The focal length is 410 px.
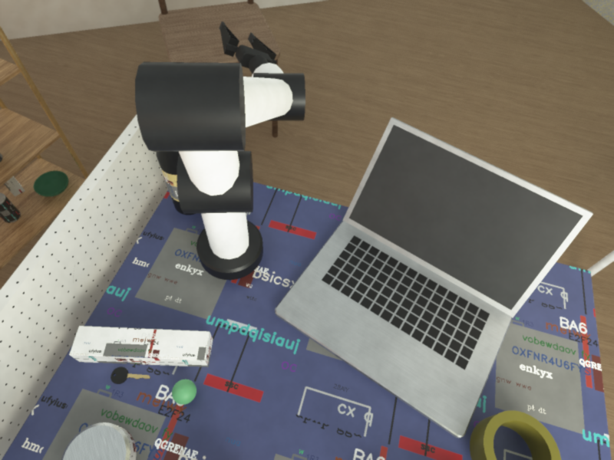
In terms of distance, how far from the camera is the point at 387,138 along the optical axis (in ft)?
2.28

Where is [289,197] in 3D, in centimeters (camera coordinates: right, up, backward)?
(-3.4, 6.4, -80.8)

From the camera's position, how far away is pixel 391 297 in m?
0.69

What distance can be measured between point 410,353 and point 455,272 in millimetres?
165

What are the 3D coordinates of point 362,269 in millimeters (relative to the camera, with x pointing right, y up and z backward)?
(97, -69, -715)

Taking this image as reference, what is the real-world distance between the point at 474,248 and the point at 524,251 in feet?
0.24

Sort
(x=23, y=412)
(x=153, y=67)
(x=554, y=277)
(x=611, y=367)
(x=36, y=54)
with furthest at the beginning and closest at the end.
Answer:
(x=36, y=54) > (x=611, y=367) > (x=554, y=277) > (x=23, y=412) > (x=153, y=67)

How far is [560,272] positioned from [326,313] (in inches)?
17.44

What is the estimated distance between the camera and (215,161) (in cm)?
45.6

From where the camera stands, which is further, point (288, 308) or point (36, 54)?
point (36, 54)

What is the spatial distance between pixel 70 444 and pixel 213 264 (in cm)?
30.4

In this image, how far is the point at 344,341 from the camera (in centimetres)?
64.5

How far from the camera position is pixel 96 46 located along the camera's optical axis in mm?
2353

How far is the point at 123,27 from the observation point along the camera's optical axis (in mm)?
2469

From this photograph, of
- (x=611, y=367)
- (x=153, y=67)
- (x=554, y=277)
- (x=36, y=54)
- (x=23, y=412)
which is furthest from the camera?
(x=36, y=54)

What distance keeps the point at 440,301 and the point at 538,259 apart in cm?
16.3

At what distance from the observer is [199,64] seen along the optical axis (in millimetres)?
391

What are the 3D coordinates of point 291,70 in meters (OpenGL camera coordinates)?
(-0.090, 0.911, -2.337)

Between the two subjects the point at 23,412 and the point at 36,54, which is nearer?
the point at 23,412

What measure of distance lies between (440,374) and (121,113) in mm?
2005

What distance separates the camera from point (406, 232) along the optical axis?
2.375ft

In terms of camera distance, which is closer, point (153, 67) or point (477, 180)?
point (153, 67)

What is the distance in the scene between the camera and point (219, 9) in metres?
1.81
